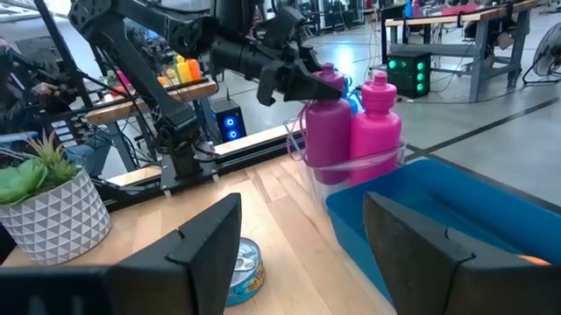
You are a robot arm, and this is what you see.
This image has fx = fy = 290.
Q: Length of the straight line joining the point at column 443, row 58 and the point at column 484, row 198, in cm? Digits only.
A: 379.5
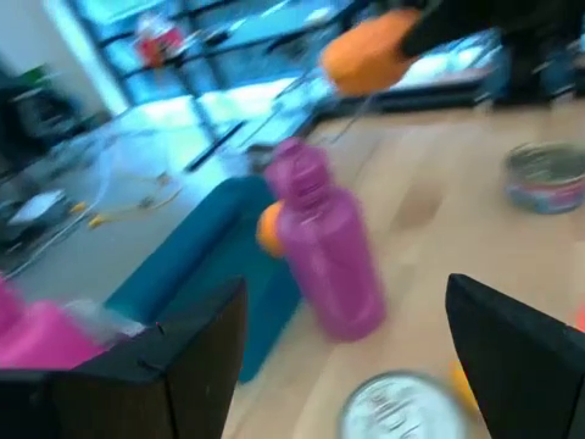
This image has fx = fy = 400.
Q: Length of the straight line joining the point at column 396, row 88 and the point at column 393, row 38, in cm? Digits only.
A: 45.4
